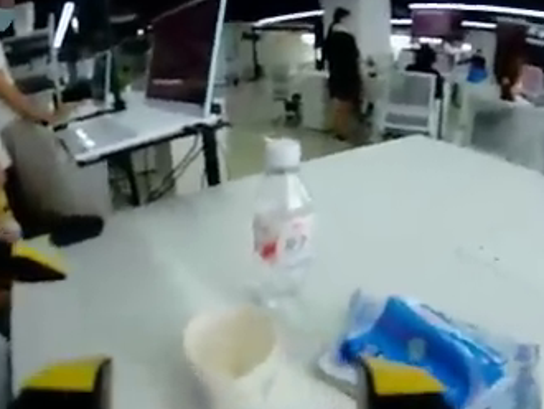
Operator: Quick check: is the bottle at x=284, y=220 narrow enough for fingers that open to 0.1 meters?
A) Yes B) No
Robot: A)
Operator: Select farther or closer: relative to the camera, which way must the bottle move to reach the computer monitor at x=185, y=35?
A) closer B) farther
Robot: B)
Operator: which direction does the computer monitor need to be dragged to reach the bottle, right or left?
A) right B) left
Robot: A)
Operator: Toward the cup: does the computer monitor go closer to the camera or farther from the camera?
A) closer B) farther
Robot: A)
